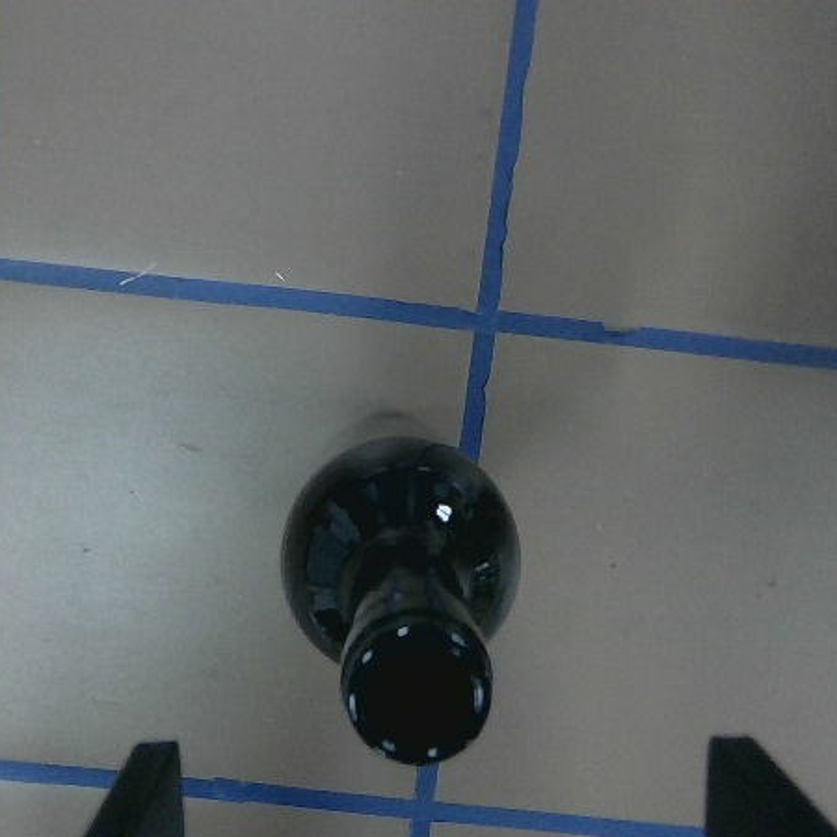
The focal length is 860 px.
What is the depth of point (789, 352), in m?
0.40
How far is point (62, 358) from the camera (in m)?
0.40
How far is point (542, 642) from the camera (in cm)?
41.4
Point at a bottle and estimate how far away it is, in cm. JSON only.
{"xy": [400, 544], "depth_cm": 21.9}
